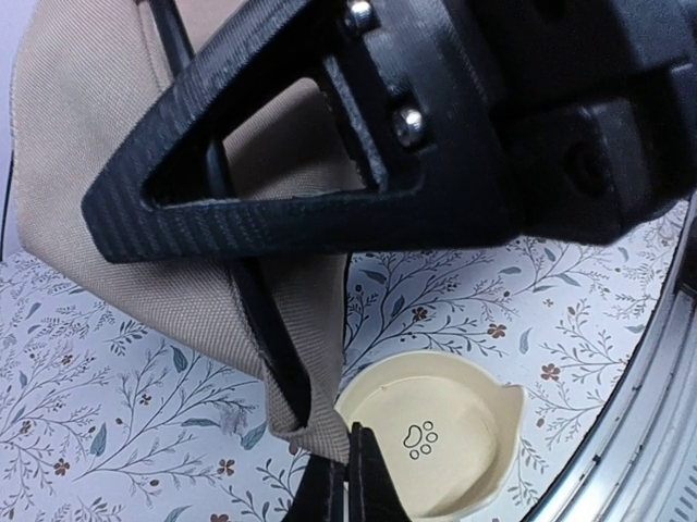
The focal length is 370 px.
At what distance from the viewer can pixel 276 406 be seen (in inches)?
3.21

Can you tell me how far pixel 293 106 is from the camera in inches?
3.64

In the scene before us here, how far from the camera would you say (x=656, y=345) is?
268 mm

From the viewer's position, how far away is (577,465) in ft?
0.680

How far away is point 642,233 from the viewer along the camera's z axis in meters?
0.389

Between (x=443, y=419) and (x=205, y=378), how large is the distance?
0.200 meters

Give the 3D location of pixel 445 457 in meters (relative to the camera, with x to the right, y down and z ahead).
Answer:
(0.069, 0.138, 0.223)

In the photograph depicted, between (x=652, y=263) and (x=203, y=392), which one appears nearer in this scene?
(x=203, y=392)

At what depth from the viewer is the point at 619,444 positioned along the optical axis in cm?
21.1

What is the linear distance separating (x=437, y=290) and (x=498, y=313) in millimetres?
64

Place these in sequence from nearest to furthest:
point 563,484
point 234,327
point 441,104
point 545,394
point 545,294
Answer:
point 441,104
point 234,327
point 563,484
point 545,394
point 545,294

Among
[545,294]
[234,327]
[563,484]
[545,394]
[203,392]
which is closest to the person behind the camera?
[234,327]

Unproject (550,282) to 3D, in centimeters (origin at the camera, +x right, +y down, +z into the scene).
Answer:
(21.3, 2.7, 34.6)

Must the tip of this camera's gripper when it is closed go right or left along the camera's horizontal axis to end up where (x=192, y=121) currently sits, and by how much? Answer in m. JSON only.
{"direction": "left", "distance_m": 0.026}

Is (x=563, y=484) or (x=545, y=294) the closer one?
(x=563, y=484)

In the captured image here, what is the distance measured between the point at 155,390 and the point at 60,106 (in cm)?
28.1

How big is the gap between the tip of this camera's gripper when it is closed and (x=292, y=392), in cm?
2.8

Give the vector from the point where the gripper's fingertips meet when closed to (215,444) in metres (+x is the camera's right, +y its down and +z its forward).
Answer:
(-0.101, 0.094, 0.157)

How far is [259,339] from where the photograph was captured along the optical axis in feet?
0.249

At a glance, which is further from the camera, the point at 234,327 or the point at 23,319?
the point at 23,319

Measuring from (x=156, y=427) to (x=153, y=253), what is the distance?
27.5cm

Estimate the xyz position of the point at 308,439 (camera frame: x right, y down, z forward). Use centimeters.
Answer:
(-0.9, 4.4, 8.2)

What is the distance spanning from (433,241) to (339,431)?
57 mm

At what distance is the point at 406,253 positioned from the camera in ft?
1.298

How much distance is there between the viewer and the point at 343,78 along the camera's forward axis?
0.064 m

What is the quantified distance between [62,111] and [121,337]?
0.327 meters

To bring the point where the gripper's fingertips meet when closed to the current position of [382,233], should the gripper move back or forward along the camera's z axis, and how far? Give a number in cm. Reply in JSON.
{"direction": "back", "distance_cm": 3.6}
